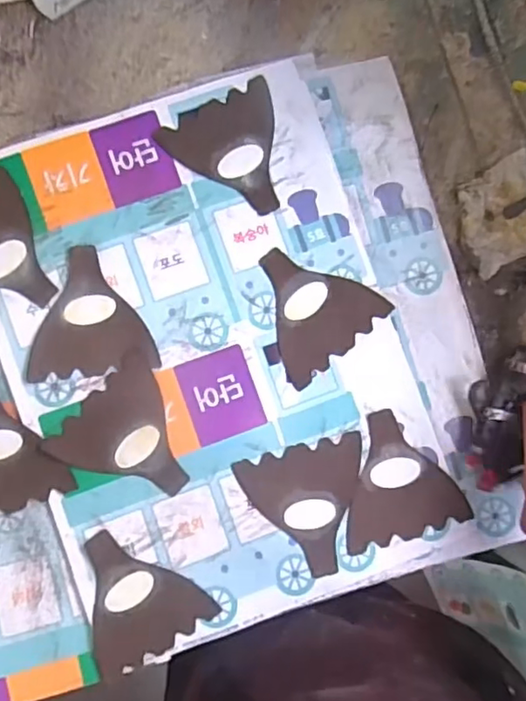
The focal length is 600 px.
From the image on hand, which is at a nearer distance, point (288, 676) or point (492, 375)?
point (288, 676)

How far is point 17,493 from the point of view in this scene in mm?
579

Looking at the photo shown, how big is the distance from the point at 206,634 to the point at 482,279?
43.8cm

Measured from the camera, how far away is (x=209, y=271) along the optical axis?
590 mm

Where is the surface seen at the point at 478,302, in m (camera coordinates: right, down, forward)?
(0.218, -0.048, 0.601)

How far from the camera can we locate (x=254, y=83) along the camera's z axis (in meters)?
0.597

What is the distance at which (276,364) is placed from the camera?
59.2 centimetres

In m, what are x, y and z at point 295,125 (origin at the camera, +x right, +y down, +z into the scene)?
(0.033, -0.231, 0.600)

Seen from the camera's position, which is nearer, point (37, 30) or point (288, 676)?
point (288, 676)

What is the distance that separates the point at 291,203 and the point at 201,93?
0.144m

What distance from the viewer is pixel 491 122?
0.612m

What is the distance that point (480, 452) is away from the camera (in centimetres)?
57.7

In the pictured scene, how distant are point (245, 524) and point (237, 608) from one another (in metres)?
0.078

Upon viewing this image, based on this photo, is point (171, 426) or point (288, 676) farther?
point (171, 426)

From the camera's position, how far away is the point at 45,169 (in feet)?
1.894

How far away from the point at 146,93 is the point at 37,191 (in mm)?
149

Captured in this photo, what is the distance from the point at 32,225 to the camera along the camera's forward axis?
580 millimetres

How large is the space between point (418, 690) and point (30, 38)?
0.690 metres

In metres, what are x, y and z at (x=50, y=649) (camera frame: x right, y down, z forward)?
(-0.203, 0.284, 0.583)

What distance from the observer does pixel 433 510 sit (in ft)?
1.954

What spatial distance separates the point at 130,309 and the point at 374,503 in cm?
30.6
